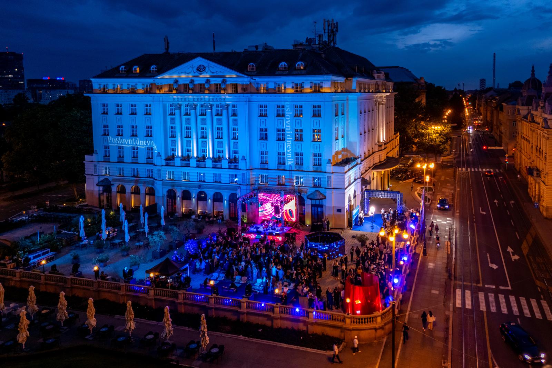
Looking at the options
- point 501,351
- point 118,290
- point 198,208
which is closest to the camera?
point 501,351

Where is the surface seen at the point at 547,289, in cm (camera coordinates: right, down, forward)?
(2101, 820, 3853)

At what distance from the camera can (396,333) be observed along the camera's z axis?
31766mm

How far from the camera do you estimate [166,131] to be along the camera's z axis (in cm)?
6419

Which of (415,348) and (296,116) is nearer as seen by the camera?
(415,348)

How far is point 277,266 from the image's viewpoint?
4028 cm

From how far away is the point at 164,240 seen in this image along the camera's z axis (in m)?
49.5

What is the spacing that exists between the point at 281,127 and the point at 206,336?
34.1m

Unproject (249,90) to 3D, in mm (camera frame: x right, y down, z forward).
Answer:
(-3157, -11185, 59531)

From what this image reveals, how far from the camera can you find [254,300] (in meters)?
34.0

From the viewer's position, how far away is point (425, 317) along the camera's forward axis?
32.0 metres

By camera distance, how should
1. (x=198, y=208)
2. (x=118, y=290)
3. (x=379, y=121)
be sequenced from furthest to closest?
(x=379, y=121)
(x=198, y=208)
(x=118, y=290)

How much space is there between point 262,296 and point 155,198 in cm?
3242

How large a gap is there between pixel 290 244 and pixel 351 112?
2219cm

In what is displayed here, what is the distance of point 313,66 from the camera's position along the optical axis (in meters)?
58.0

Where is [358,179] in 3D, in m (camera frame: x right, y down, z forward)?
(10.39, -0.56, 62.31)

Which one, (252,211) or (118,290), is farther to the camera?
(252,211)

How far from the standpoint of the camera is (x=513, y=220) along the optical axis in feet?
196

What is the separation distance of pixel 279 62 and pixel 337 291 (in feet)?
113

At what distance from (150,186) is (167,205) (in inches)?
138

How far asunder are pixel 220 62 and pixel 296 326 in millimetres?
37239

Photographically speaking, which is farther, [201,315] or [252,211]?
[252,211]

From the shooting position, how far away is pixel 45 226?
59.4 metres
